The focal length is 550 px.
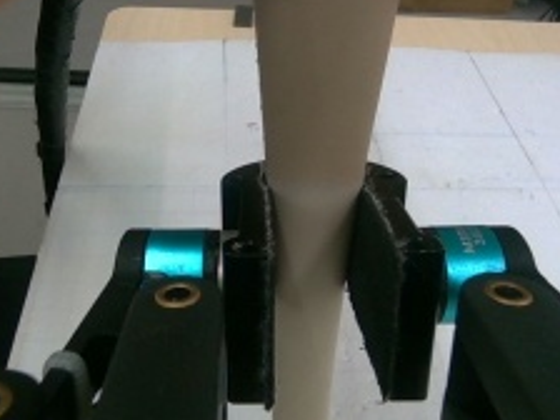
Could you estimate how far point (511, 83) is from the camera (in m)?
0.549

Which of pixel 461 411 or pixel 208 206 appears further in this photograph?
pixel 208 206

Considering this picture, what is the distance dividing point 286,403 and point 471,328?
66 mm

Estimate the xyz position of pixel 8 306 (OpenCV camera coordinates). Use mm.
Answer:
(-221, 78, 434)

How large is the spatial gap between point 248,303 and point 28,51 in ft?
6.055

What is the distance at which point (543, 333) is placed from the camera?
0.211ft

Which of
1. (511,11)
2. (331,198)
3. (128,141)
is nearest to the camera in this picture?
(331,198)

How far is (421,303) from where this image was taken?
0.251 feet

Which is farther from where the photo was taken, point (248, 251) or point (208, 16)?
point (208, 16)

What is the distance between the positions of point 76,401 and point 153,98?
437 millimetres

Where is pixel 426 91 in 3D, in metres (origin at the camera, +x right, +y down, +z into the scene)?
(0.139, -0.114, 0.524)

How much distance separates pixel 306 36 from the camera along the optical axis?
0.068 m

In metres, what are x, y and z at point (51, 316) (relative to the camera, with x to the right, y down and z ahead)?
(-0.137, 0.063, 0.320)

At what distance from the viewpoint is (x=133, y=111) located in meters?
0.459

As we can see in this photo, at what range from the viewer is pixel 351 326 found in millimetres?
340

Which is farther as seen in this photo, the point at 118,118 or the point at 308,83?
the point at 118,118

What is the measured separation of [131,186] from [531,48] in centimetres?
48.1

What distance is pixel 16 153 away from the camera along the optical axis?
1.336 metres

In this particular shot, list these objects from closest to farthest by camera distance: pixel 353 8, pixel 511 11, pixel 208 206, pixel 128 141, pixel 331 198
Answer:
pixel 353 8, pixel 331 198, pixel 208 206, pixel 128 141, pixel 511 11

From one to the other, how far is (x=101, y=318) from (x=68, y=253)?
30.1 centimetres

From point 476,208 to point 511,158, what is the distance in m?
0.077

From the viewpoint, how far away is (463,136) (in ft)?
1.578

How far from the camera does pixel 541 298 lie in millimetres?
71
